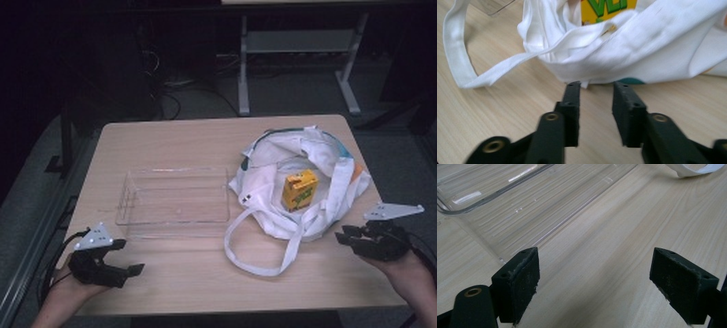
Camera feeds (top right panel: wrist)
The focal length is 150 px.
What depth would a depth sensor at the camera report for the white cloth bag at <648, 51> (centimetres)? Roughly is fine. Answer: 12 cm
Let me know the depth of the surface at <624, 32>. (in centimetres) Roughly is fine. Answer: 13 cm
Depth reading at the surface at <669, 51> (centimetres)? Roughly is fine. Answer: 13 cm
